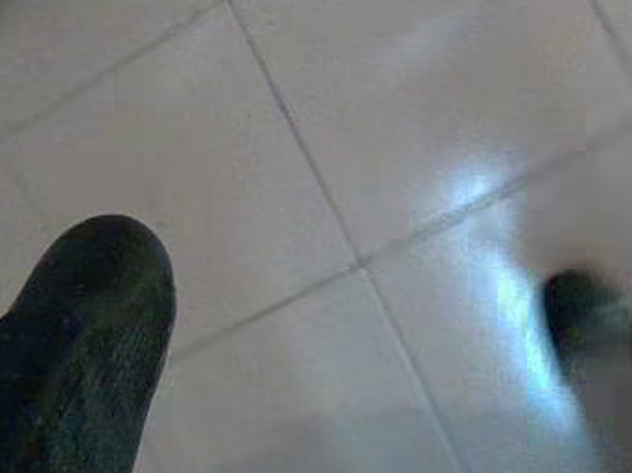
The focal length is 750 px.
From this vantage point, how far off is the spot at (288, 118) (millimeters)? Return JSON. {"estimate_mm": 682}
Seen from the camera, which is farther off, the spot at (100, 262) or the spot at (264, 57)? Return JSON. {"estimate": "spot at (264, 57)"}
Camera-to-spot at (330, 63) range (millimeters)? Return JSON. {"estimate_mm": 669}
